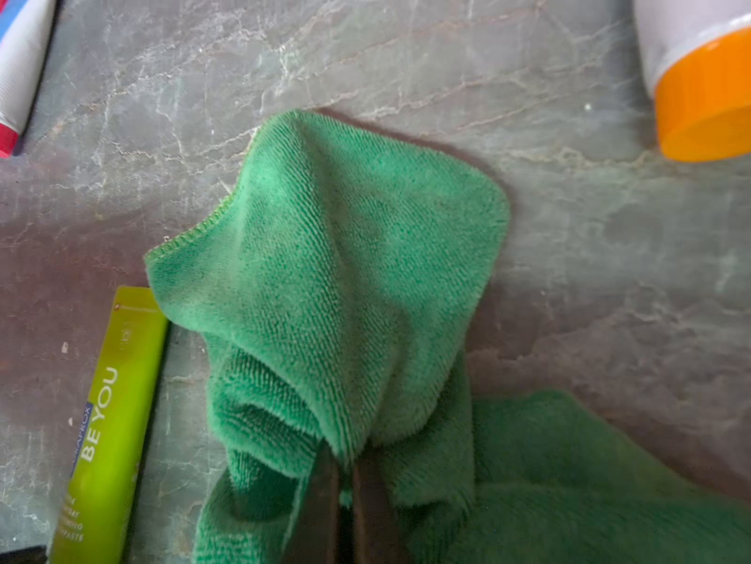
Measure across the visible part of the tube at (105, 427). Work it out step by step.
Real size ~ 3.1 cm
Edge pixels: (82, 421), (145, 438)
Apparent size = sqrt((145 - 82)**2 + (438 - 421)**2) = 65 px
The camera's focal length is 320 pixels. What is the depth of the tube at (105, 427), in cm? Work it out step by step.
Distance = focal length * real size / apparent size = 320 * 3.1 / 65 = 15.3 cm
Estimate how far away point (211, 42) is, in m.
0.191
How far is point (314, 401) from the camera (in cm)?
9.0
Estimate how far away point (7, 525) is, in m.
0.204
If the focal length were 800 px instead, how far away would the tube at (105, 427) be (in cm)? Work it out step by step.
Distance = focal length * real size / apparent size = 800 * 3.1 / 65 = 38.2 cm
